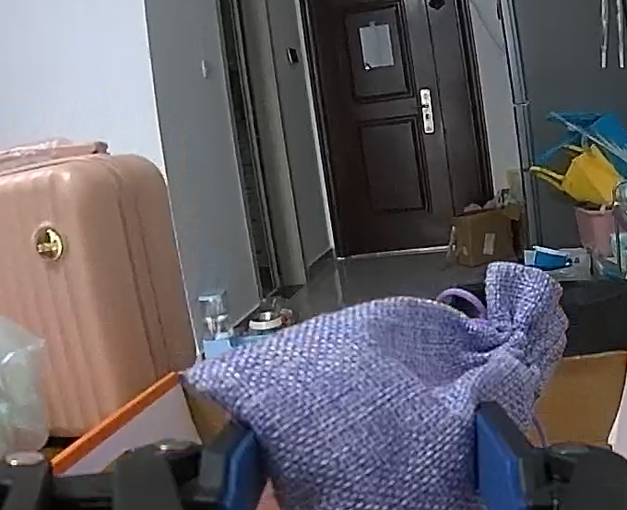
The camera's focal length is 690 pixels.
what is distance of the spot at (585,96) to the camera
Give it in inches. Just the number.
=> 107.7
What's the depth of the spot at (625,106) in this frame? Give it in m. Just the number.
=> 2.694
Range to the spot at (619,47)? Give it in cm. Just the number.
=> 264.7
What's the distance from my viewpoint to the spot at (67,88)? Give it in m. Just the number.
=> 2.847
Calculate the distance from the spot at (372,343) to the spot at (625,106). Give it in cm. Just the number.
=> 294.8
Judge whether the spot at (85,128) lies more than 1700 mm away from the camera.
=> Yes.
